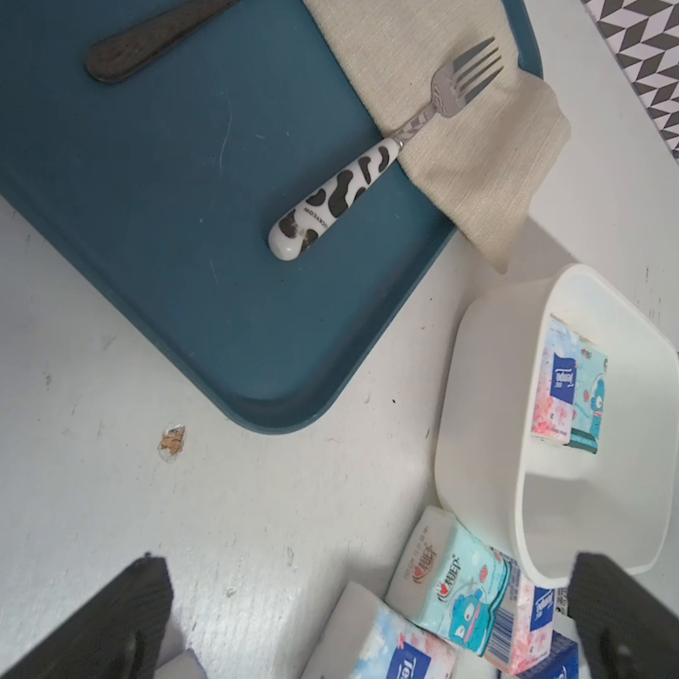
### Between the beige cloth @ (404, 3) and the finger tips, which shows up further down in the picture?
the finger tips

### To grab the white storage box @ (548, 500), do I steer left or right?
right

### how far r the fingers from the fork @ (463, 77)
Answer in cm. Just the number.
24.5

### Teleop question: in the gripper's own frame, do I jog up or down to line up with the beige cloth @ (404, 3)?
up

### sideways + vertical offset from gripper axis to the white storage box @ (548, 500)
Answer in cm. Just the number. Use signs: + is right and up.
(17.1, -19.8)

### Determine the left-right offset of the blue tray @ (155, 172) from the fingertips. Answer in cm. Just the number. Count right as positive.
-6.9

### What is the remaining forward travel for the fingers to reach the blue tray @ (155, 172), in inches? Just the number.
4.0

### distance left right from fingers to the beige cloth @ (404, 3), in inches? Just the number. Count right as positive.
1.3

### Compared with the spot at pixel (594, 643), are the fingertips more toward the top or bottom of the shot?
top

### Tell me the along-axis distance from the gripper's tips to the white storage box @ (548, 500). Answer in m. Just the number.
0.191

